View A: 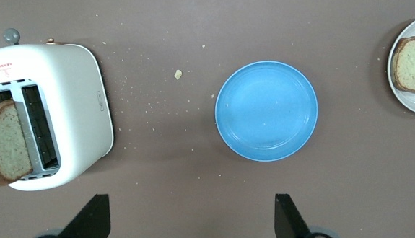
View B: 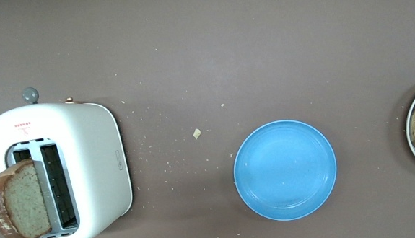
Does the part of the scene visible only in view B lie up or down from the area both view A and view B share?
Up.
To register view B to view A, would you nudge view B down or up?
Up.
